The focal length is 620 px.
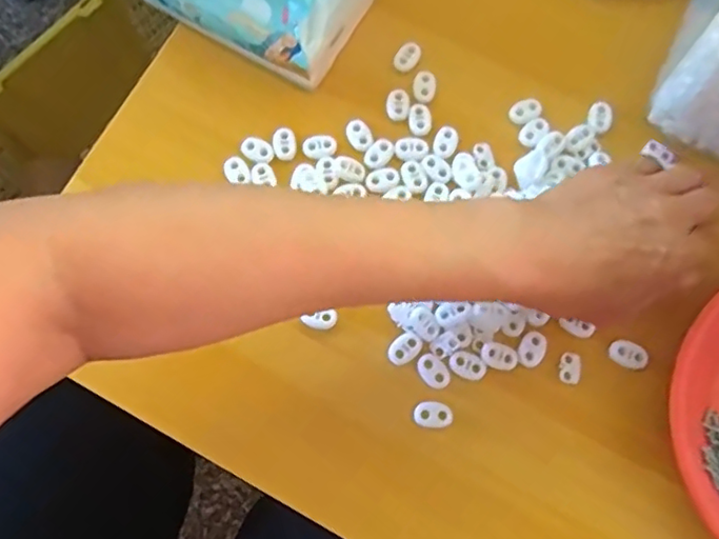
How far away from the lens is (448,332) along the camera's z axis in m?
0.38

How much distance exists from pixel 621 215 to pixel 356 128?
175 mm

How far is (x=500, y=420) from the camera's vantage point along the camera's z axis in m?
0.37

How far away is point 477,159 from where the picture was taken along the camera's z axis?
415mm

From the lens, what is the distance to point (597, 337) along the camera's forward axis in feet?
1.27

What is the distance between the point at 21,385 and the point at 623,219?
0.29 metres

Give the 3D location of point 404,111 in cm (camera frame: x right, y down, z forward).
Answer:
(3.0, -10.7, 42.0)

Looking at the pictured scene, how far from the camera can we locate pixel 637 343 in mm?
385

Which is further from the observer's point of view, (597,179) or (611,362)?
(611,362)

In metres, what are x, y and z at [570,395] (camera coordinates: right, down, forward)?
(0.126, 0.076, 0.378)

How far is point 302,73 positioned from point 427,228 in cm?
16.8

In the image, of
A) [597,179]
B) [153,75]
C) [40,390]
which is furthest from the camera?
[153,75]

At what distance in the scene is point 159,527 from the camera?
1.718ft

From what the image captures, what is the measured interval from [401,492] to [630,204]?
204mm

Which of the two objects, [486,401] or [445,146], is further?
[445,146]

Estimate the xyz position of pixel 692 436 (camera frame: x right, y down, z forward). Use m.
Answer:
(0.190, 0.096, 0.363)

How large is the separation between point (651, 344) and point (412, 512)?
17.7 centimetres

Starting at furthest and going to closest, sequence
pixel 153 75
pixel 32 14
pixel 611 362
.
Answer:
1. pixel 32 14
2. pixel 153 75
3. pixel 611 362

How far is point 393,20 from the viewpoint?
47.9 centimetres

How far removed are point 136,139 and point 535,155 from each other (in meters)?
0.28

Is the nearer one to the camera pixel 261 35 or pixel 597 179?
pixel 597 179

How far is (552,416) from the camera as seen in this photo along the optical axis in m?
0.37

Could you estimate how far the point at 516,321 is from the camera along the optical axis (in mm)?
385
